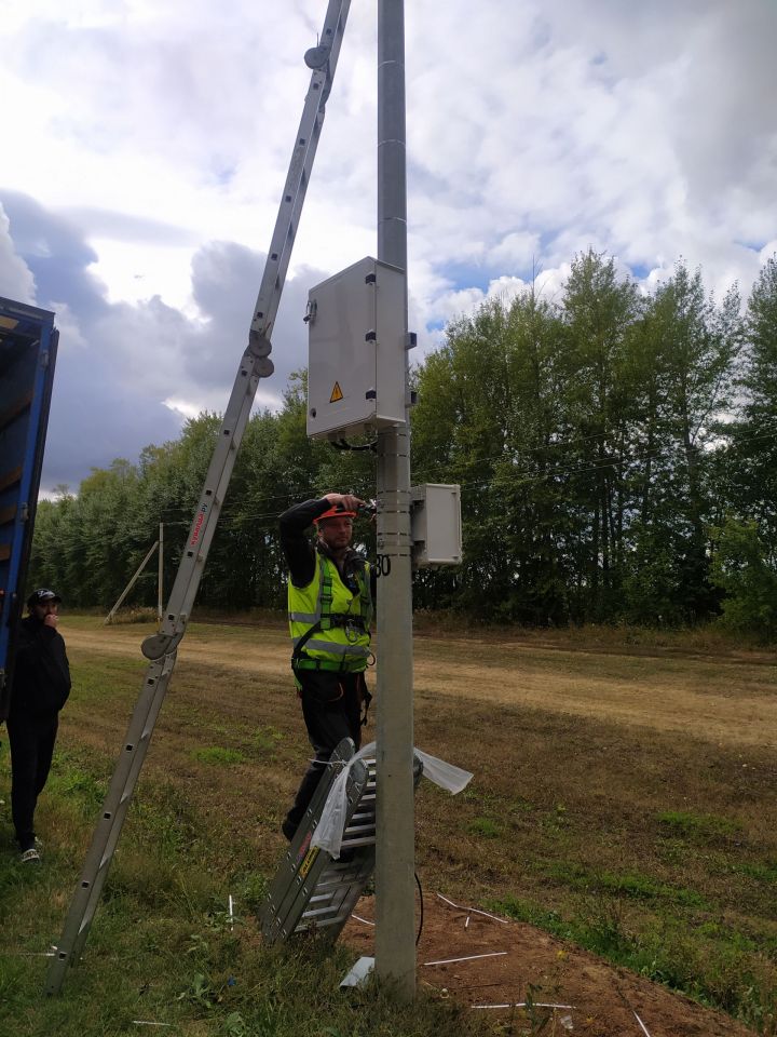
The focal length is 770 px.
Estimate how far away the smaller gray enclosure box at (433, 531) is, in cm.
344.1
